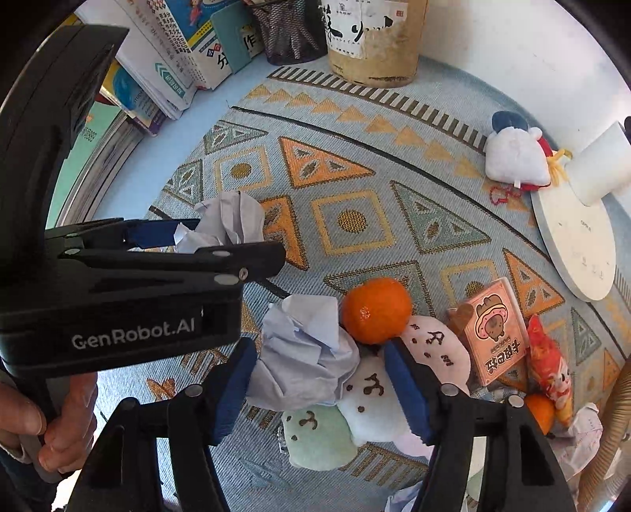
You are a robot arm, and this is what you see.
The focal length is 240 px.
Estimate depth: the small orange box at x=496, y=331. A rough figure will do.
Roughly 12 centimeters
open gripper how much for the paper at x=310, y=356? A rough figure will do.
Roughly 5 centimeters
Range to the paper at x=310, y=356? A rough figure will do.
Roughly 10 centimeters
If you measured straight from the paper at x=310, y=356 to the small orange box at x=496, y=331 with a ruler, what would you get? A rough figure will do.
Roughly 11 centimeters
